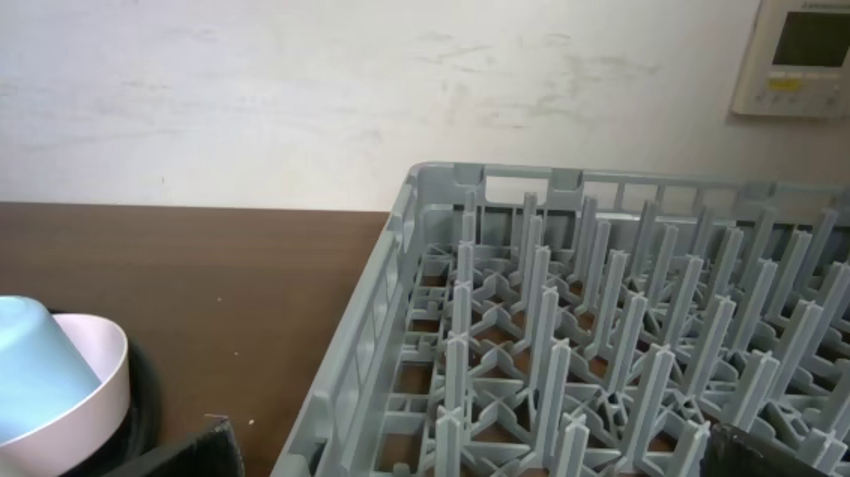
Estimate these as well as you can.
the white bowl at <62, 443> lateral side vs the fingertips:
Left
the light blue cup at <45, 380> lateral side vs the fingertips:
Left
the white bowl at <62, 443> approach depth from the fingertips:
127 mm
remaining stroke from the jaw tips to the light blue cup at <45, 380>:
139 mm
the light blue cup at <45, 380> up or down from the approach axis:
Down
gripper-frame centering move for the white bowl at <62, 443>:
Left: 224 mm; down: 125 mm
